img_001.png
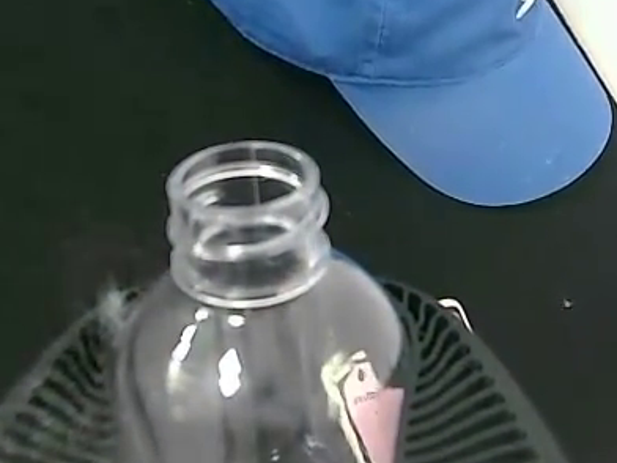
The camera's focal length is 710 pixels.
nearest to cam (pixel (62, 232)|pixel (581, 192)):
Pixel (62, 232)
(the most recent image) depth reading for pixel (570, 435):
327 mm
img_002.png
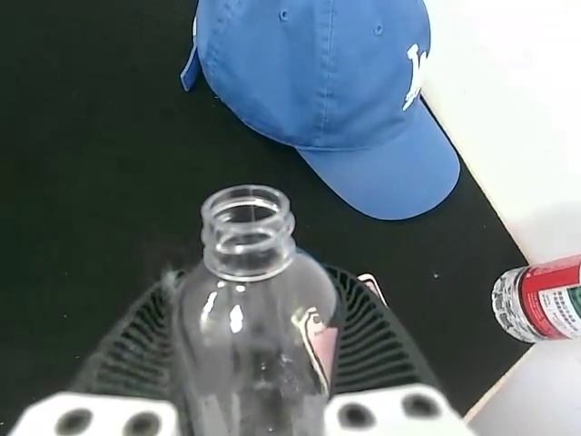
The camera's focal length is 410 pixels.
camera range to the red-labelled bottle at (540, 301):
303 mm
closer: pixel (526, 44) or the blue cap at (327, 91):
The blue cap at (327, 91)
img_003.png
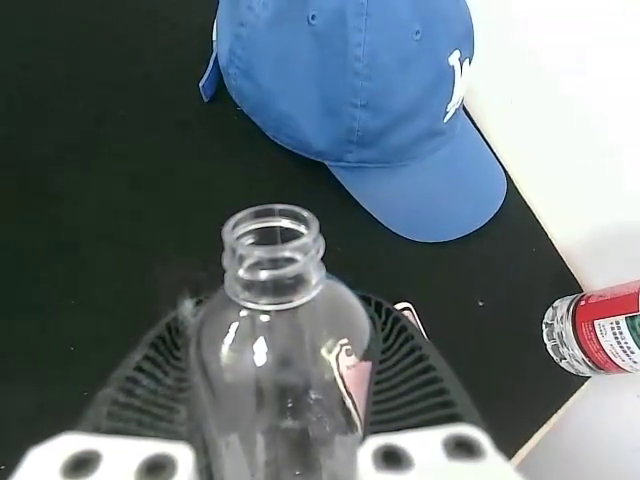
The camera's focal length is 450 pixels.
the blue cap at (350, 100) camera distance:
277 mm
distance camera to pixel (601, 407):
355 mm
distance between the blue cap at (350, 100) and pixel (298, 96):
34 mm
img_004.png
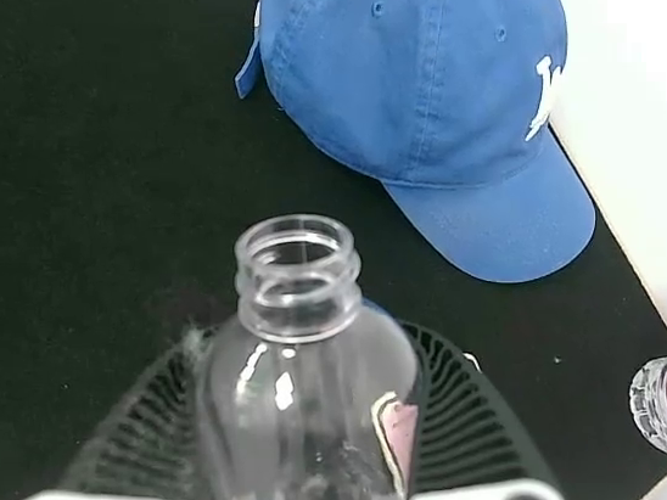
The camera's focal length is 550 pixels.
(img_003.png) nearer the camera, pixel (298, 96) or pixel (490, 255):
Pixel (298, 96)
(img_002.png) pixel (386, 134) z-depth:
314 mm
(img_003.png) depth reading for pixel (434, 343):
318 mm
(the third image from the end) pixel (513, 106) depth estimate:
357 mm
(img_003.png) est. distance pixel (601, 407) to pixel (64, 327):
386 mm
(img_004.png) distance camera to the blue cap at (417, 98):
279 mm
